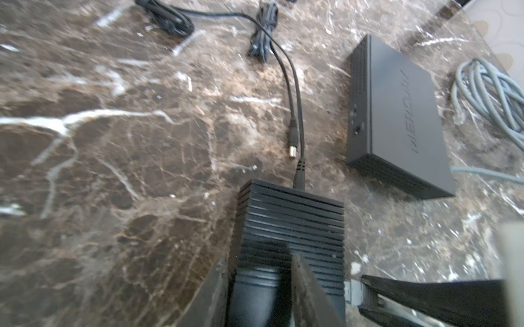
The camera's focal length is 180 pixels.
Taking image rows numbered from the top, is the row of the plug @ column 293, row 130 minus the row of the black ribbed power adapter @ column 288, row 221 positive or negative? negative
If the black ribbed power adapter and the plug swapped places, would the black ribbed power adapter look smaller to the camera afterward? yes
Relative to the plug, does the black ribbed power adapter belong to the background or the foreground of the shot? the foreground
